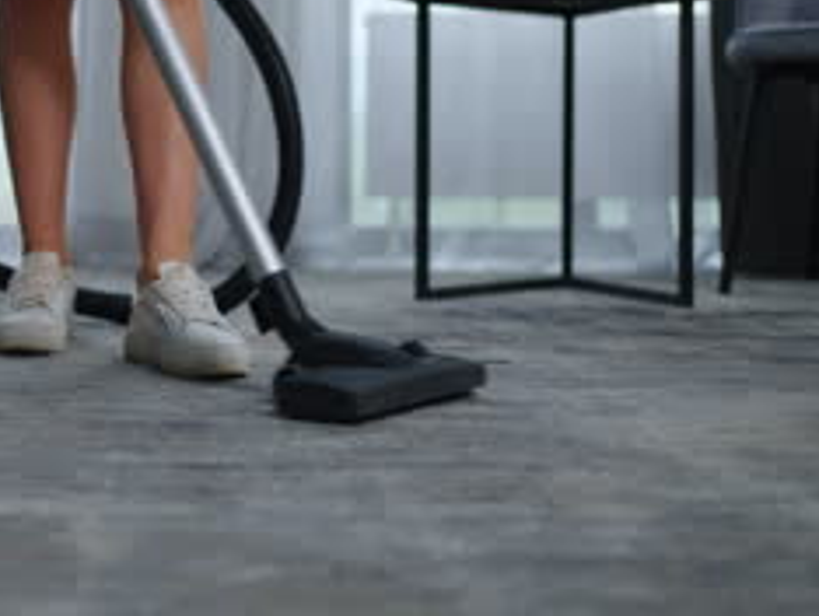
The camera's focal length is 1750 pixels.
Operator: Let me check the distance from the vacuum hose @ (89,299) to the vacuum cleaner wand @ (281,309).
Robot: About 0.687 m
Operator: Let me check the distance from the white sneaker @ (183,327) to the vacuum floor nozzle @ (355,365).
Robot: About 0.306 m
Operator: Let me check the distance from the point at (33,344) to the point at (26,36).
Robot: About 0.455 m
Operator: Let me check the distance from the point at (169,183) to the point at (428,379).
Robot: About 0.570 m
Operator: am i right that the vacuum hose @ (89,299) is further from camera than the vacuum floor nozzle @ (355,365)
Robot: Yes
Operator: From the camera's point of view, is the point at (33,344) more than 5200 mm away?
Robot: No
